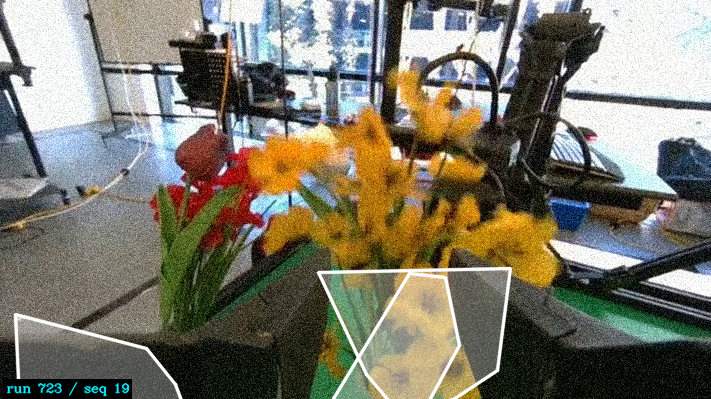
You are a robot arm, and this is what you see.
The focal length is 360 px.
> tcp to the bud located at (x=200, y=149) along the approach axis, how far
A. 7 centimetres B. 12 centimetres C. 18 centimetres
C. 18 centimetres
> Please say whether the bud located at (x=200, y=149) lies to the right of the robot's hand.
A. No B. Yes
A. No
